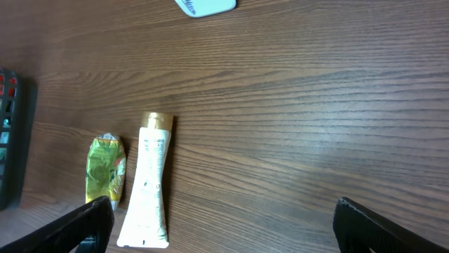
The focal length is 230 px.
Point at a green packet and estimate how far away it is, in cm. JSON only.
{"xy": [106, 157], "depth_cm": 37.6}
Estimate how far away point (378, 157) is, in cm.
25.1
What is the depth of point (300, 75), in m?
0.296
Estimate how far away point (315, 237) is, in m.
0.270
